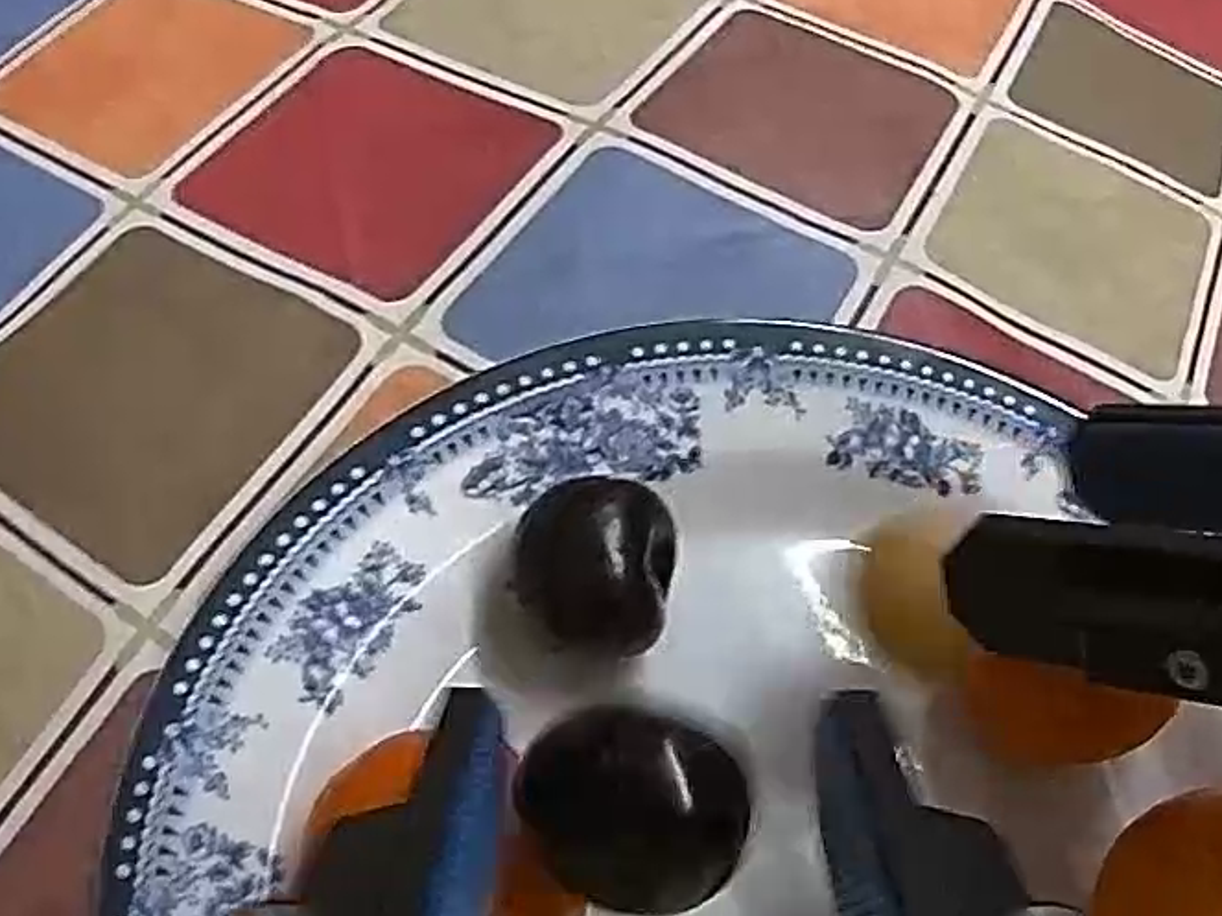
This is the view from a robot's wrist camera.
The dark plum at (633,811) is offset from the blue-and-white plate at (233,660), in the camera's directions, by 65 mm to the right, 2 mm down and 58 mm back.
Measured against the small tan round fruit at (909,596), the blue-and-white plate at (233,660) falls to the left in the image.
toward the small tan round fruit at (909,596), the camera-relative depth direction for the dark plum: farther
